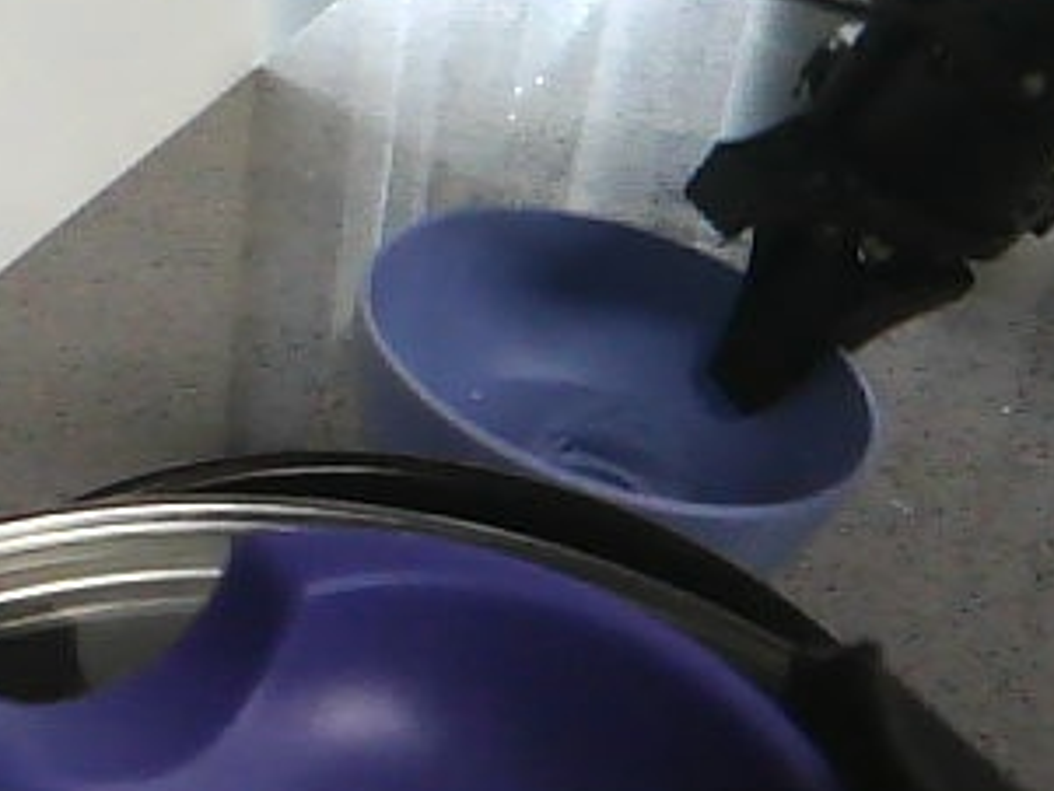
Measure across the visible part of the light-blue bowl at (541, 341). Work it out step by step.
True size ≈ 15.1 cm
Edge pixels: (364, 290), (866, 456)
Size in the image = sqrt((866 - 364)^2 + (456 - 290)^2) = 529 px
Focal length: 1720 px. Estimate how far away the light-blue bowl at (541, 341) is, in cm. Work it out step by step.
Depth = focal length * true size / size in the image = 1720 * 15.1 / 529 = 49.1 cm
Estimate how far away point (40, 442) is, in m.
0.558
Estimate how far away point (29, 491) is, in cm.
53.4
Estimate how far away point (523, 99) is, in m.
0.857
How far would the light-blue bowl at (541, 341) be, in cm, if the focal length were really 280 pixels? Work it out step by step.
Depth = focal length * true size / size in the image = 280 * 15.1 / 529 = 8.0 cm
